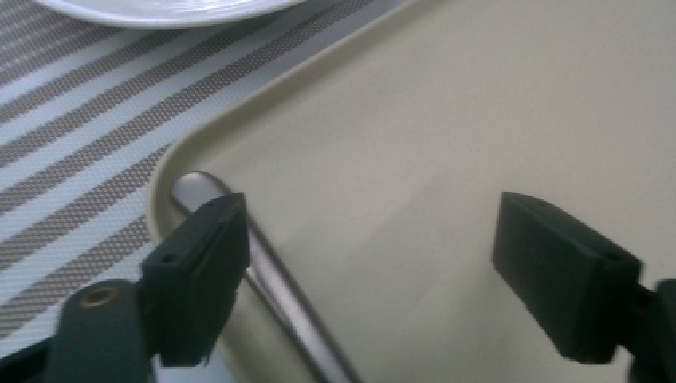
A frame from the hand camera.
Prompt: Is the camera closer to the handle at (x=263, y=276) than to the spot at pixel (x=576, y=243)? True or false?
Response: false

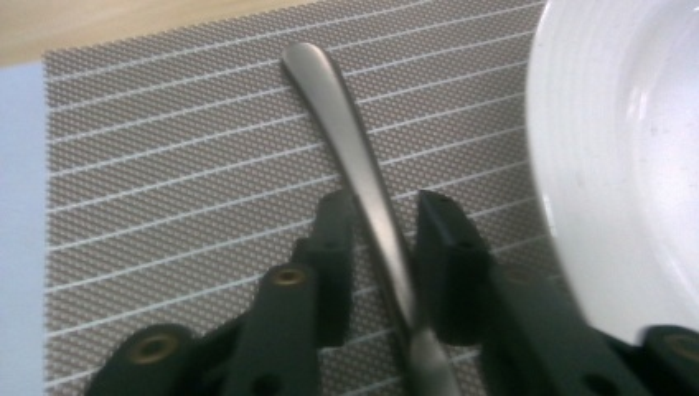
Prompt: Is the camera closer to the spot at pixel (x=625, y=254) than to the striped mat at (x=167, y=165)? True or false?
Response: true

